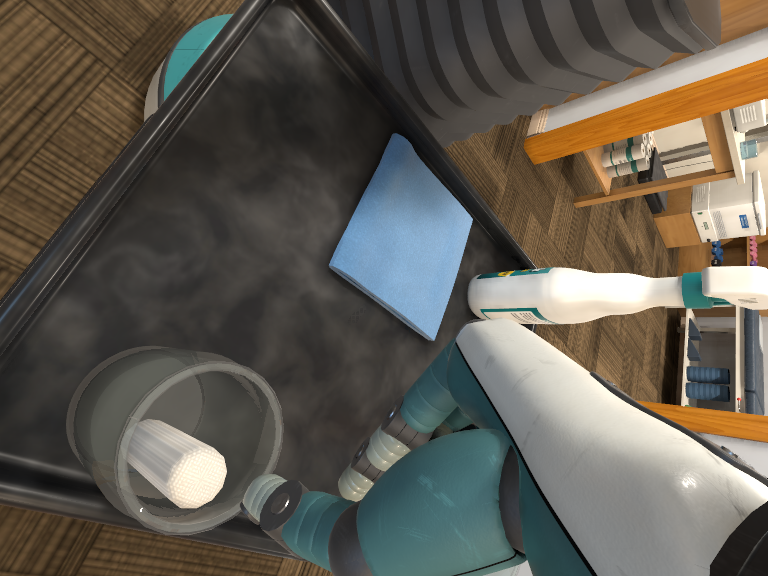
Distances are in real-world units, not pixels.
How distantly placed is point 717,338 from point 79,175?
550.2cm

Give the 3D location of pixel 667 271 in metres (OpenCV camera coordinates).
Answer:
(2.999, -0.175, 4.429)

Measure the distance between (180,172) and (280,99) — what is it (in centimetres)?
10.8

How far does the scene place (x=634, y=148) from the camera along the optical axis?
2431 millimetres

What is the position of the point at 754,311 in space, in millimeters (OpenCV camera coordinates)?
(3289, 209, 3716)

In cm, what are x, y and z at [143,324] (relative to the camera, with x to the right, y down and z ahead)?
(-15.0, 2.3, 26.1)

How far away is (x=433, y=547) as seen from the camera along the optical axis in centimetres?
9.0

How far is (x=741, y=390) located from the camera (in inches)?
137.43

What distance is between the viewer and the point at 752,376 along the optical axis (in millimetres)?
3476

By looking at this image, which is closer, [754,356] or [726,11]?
[726,11]

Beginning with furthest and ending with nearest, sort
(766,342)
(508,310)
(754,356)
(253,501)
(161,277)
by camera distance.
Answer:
(766,342)
(754,356)
(508,310)
(161,277)
(253,501)

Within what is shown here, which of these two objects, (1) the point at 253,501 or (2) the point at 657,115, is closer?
(1) the point at 253,501

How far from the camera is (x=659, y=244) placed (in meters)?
4.266

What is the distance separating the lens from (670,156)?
399.8 centimetres

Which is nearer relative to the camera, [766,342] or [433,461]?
[433,461]

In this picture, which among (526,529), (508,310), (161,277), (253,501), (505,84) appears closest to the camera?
(526,529)

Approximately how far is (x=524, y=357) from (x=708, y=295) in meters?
0.328

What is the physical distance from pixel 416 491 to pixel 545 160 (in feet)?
8.374

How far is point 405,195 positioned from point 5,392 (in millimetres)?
334

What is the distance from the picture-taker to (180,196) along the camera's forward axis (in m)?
0.280

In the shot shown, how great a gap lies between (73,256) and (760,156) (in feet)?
17.051

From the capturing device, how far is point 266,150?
32.7 cm

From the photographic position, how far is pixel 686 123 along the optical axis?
12.359ft
